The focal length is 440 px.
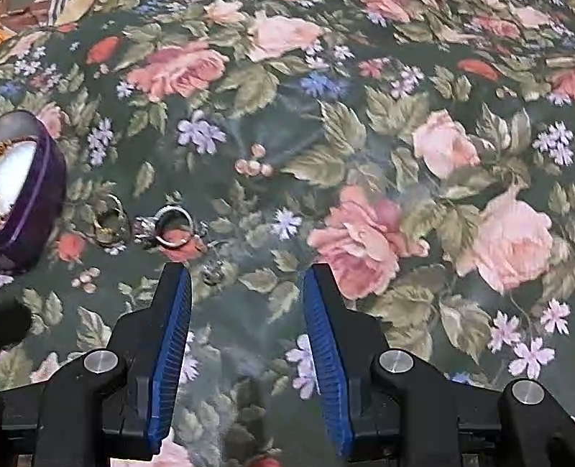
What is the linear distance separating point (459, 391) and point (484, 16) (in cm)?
49.5

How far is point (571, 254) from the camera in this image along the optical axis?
5.80 inches

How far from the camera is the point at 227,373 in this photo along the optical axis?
0.607 ft

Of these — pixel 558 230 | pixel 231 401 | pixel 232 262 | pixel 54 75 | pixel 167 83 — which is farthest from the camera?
pixel 54 75

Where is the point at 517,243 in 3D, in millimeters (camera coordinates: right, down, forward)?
(92, 7, 162)

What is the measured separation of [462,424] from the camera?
0.07 metres

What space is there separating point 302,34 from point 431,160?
13.0 centimetres

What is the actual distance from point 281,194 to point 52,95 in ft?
0.66

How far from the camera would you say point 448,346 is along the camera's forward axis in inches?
5.96

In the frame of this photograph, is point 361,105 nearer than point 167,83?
Yes

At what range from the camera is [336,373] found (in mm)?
83

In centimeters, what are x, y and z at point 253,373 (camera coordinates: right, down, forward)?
(-1.4, 6.0, 18.4)

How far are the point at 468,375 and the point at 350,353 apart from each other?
76 millimetres

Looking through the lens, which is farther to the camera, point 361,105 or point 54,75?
point 54,75

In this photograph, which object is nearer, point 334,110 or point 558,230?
point 558,230

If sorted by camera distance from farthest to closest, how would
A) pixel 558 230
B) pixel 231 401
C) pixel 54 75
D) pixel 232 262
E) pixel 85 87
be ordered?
pixel 54 75 → pixel 85 87 → pixel 232 262 → pixel 231 401 → pixel 558 230

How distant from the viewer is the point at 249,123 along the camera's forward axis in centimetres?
23.0

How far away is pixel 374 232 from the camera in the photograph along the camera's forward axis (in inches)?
8.17

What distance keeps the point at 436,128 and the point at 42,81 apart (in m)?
0.29

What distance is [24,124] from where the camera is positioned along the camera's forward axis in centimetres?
24.0

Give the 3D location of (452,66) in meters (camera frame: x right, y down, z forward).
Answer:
(0.098, -0.093, 0.233)

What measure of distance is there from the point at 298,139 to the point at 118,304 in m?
0.12

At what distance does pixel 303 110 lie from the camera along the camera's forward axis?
0.23m
